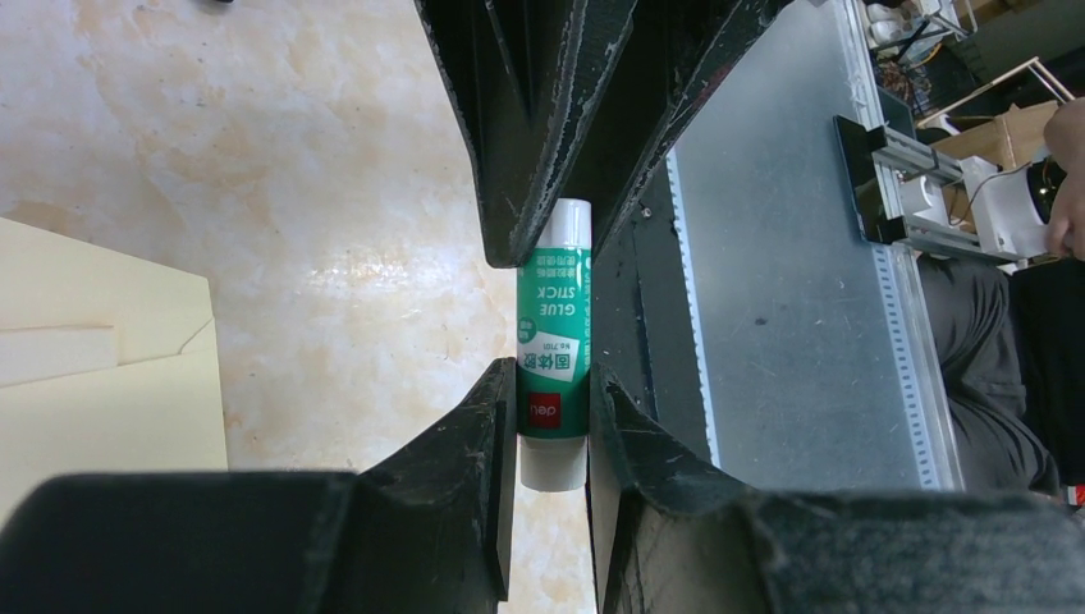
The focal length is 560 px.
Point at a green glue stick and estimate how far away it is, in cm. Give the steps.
Location: (555, 274)
Opposite edges: (517, 345), (590, 345)
Apparent span = 590 - 517 = 73 px
Physical span ≈ 1.8 cm
Distance from the camera = focal length · physical span / apparent span = 560 · 1.8 / 73 = 13.8 cm
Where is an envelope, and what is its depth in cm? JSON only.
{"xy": [126, 416], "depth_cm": 23.4}
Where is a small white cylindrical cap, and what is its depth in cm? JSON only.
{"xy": [552, 457], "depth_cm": 13.7}
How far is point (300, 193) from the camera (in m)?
0.299
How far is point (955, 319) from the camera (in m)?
0.824
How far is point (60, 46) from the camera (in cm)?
25.0
